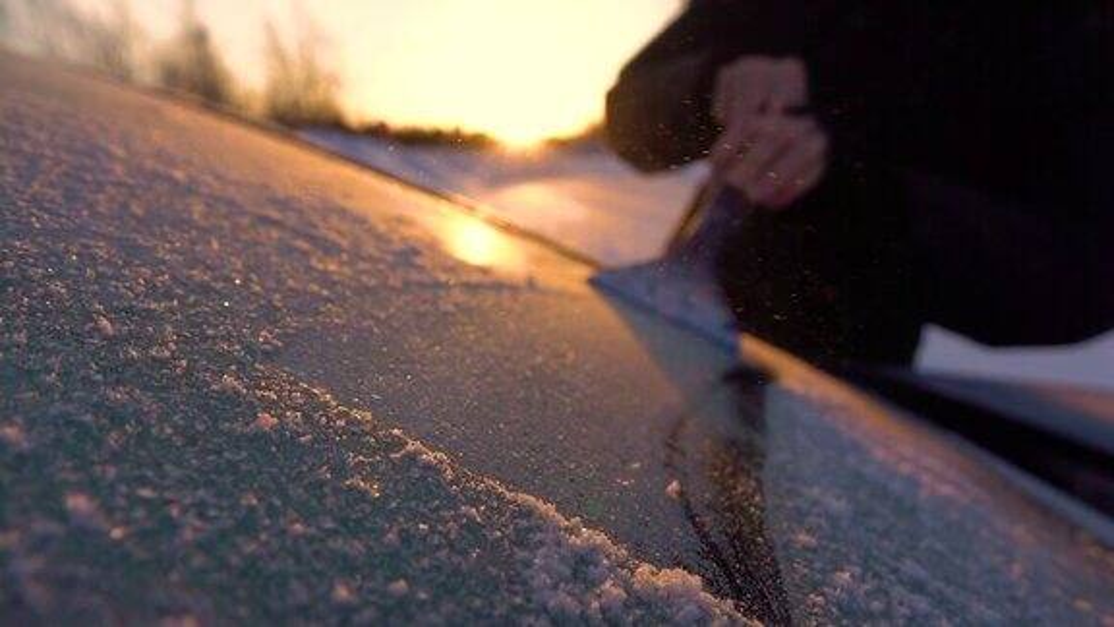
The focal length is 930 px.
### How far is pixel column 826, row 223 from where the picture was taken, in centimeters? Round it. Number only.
65

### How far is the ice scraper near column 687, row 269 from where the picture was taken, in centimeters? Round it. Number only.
69

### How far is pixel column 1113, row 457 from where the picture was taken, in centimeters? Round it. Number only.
67

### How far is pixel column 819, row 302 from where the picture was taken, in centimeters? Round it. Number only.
63

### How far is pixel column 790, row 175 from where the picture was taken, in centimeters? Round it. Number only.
62

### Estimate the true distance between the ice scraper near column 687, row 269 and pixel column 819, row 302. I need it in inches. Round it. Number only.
4

